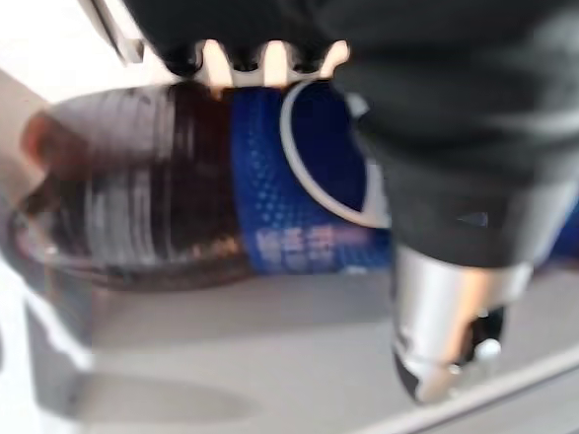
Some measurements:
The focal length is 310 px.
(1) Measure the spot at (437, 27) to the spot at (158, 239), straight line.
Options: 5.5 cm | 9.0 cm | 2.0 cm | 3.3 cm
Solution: 9.0 cm
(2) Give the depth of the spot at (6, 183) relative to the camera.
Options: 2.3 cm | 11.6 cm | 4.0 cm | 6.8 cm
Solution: 11.6 cm
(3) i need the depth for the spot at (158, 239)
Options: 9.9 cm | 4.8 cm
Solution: 9.9 cm
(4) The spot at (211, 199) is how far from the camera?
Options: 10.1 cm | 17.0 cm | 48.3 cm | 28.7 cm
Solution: 10.1 cm
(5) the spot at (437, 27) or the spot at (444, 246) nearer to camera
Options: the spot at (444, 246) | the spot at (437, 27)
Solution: the spot at (437, 27)
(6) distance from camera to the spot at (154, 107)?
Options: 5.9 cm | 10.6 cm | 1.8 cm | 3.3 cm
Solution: 10.6 cm
